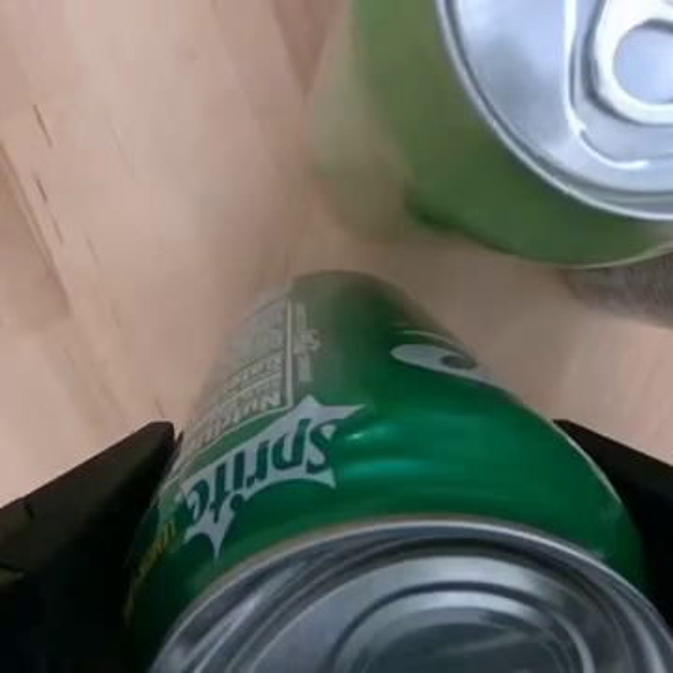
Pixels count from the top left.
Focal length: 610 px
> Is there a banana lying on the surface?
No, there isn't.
> the depth at the green Sprite can at x=369, y=466 (centimeters)?
6
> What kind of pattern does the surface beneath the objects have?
It has a pale wood grain with a few short dark streaks.
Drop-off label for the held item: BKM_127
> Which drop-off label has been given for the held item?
The drop-off label given is BKM_127.
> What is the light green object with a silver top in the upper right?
A drink can
